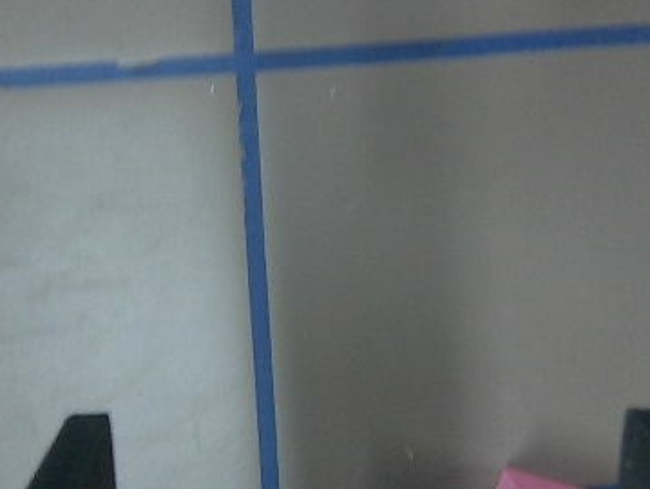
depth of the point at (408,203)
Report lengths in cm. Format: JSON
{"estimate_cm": 42}

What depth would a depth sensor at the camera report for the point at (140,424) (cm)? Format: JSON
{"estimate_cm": 43}

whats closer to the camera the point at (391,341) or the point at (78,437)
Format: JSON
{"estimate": "point at (78,437)"}

